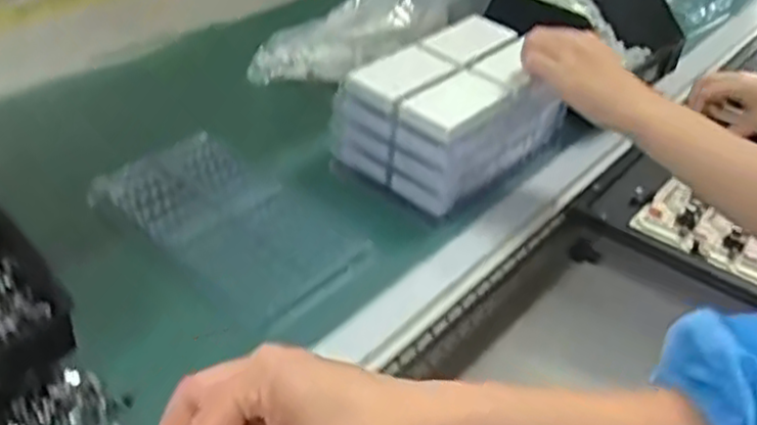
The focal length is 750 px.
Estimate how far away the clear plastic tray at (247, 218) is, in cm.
62.2
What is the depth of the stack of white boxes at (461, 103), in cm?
70.2
